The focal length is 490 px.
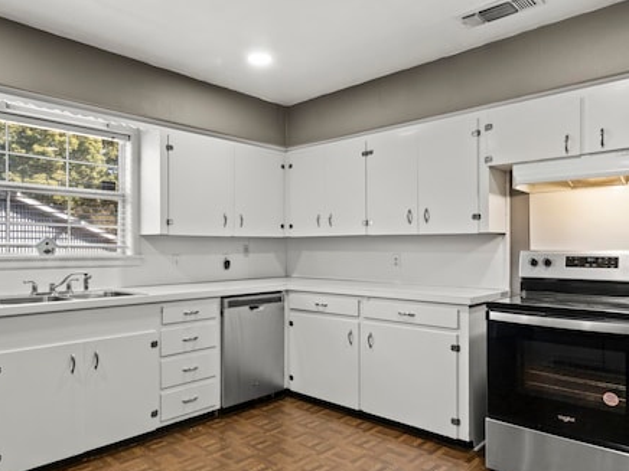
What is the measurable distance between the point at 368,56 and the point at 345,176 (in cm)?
102

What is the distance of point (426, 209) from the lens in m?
3.75

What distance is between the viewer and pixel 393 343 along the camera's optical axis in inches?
136

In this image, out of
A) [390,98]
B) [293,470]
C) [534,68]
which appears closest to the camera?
[293,470]

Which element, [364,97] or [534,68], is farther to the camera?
[364,97]

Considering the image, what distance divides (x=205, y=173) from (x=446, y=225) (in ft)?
6.40

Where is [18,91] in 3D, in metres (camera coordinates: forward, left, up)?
(3.00, 1.87, 0.91)

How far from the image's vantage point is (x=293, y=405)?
3.90m

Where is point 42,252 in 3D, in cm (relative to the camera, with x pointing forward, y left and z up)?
(319, 182, -12)

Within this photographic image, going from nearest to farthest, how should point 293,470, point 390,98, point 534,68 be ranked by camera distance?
point 293,470 < point 534,68 < point 390,98

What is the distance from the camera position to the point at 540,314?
2.72 meters

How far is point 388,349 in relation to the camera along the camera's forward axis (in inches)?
136

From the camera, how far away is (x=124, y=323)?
304cm

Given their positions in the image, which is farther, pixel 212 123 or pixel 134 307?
pixel 212 123

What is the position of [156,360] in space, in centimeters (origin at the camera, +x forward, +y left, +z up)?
(320, 105, -83)

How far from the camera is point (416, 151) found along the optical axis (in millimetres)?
3809

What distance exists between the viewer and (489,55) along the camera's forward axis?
3.50 meters

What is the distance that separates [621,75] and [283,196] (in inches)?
110

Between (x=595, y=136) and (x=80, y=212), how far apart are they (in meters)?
3.43

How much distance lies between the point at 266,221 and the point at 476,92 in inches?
81.4

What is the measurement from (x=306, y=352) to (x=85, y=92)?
253cm

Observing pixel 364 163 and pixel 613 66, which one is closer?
pixel 613 66

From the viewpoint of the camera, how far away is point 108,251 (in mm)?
3712
